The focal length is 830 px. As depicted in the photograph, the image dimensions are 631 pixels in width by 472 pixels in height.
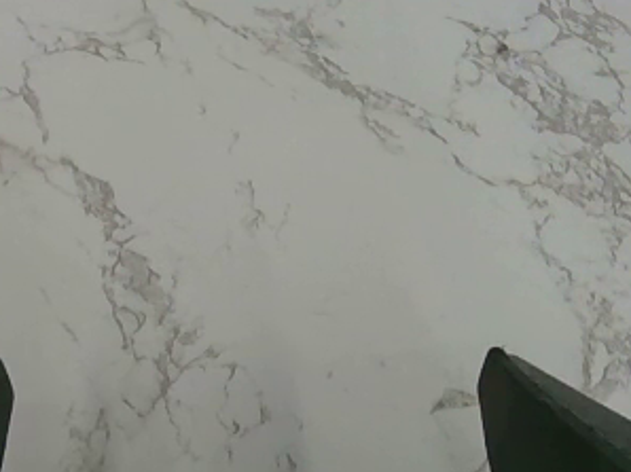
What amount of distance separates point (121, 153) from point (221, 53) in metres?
0.055

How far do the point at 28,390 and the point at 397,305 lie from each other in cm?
10.8

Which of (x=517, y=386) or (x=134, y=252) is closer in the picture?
(x=517, y=386)

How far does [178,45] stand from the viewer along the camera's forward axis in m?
0.296

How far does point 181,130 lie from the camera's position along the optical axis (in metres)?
0.276

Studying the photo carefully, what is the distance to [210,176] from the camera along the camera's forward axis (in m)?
0.266

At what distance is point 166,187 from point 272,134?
4.1cm

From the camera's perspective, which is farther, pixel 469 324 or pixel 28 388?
pixel 469 324

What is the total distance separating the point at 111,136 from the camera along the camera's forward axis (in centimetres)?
27.1

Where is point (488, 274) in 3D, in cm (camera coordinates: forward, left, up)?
(25.7, -5.2, -1.2)

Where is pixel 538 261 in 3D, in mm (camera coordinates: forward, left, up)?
(261, -68, -8)

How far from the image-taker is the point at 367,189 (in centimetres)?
27.0

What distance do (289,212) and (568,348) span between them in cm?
9.2

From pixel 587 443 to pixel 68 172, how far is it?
0.654ft

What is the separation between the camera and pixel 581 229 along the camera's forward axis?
10.60 inches

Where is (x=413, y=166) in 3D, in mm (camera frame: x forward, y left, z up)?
(277, -32, 23)

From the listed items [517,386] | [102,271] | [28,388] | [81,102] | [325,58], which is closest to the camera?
[517,386]

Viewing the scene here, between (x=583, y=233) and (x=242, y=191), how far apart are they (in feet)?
0.355

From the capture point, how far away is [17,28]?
294 millimetres

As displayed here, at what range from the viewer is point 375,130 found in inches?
11.17

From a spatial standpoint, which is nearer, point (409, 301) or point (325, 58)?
point (409, 301)

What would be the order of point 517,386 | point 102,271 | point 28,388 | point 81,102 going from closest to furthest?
point 517,386
point 28,388
point 102,271
point 81,102

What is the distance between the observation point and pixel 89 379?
22.5cm
